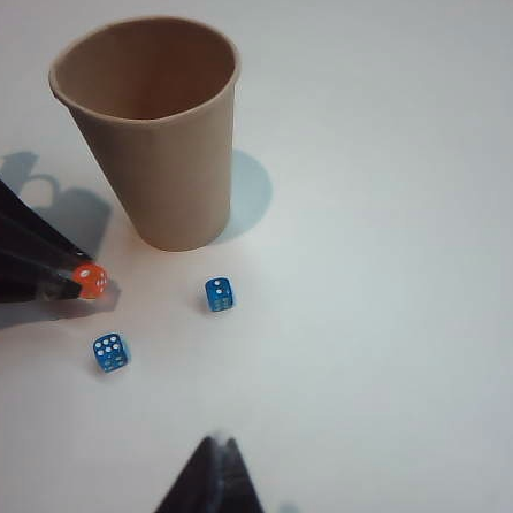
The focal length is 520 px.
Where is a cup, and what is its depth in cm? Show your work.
Pixel: (144, 86)
Opposite edges: (116, 23), (229, 210)
Size in the image = √((229 − 116)² + (210 − 23)²) = 218 px
Real size ≈ 10.2 cm
Depth = focal length × real size / size in the image = 520 × 10.2 / 218 = 24.3 cm
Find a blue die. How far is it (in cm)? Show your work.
Pixel: (219, 291)
Opposite edges: (216, 277), (222, 309)
Size in the image = √((222 − 216)² + (309 − 277)²) = 33 px
Real size ≈ 1.5 cm
Depth = focal length × real size / size in the image = 520 × 1.5 / 33 = 23.6 cm
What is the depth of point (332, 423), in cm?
21.5
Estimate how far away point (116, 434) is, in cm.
21.5
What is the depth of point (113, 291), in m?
0.26
